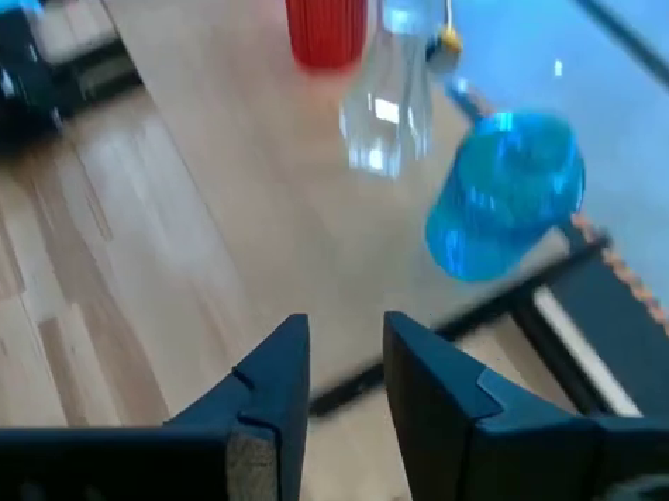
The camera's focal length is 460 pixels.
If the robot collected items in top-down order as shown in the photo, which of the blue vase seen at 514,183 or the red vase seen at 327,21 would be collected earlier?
the red vase

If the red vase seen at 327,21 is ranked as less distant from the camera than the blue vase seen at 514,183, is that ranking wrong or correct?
wrong

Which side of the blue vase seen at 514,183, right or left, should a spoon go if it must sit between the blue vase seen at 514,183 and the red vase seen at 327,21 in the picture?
left

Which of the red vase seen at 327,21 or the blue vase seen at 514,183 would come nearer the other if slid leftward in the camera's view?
the blue vase

